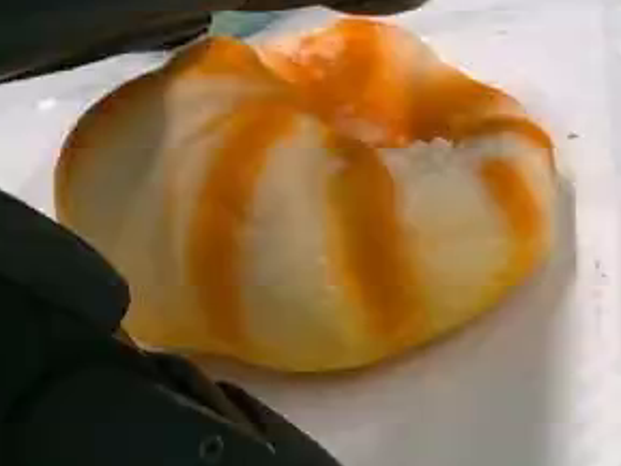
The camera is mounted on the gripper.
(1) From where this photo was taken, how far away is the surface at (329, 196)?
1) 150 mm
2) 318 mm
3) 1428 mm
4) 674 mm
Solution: 1
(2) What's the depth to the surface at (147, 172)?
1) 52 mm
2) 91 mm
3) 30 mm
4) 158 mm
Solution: 4
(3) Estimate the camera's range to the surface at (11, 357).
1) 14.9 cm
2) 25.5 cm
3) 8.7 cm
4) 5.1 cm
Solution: 3
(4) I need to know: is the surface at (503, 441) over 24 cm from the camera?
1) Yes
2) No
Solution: 2
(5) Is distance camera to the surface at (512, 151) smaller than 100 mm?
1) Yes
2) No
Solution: 2
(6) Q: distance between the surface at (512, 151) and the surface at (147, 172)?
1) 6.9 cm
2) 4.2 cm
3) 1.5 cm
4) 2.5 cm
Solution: 1
